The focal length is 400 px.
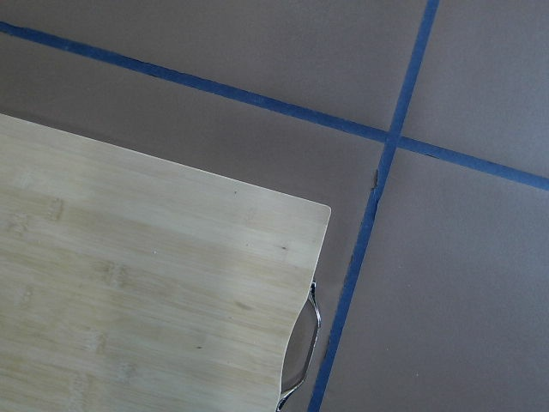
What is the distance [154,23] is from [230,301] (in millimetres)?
248

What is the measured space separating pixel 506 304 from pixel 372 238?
0.450 feet

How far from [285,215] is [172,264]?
0.340 ft

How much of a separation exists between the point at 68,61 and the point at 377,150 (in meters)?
0.279

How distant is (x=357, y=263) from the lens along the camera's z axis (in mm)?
352

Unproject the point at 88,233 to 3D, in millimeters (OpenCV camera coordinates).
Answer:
(-156, 24, 331)

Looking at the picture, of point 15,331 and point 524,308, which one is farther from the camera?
point 524,308

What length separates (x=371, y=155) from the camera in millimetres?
351

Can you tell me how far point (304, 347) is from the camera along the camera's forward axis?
1.150 ft

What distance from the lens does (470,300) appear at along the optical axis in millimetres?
357

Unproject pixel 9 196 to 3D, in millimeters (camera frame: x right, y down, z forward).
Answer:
(-220, -7, 327)

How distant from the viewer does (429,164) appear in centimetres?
35.4

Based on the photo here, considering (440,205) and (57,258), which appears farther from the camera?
(440,205)

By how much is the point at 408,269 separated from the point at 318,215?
96 millimetres

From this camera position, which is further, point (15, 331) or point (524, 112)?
point (524, 112)

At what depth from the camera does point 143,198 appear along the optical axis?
1.094ft

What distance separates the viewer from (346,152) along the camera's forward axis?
0.350 metres

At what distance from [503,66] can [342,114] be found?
0.152 m

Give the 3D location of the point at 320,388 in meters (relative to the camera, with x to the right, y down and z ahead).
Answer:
(0.040, 0.163, 0.352)

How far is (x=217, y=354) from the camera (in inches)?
13.31

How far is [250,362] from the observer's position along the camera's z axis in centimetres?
34.0
